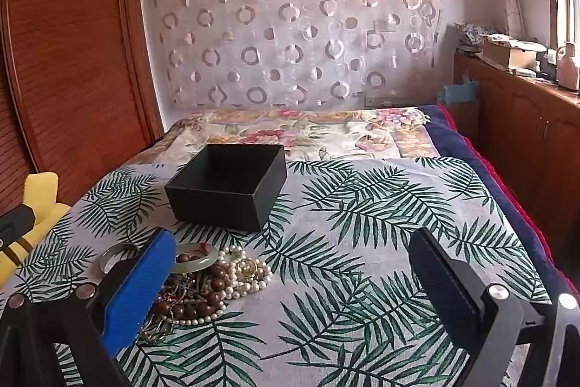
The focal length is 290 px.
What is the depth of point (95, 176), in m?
1.009
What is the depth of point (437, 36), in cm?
189.1
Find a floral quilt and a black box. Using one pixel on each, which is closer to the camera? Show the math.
Floral quilt: pixel (385, 132), depth ≈ 127.1 cm
Black box: pixel (225, 197), depth ≈ 32.2 cm
Comparison: 32.2 < 127.1
Answer: black box
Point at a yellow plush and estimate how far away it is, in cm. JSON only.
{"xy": [55, 210], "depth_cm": 55.5}
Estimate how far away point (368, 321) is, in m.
0.214
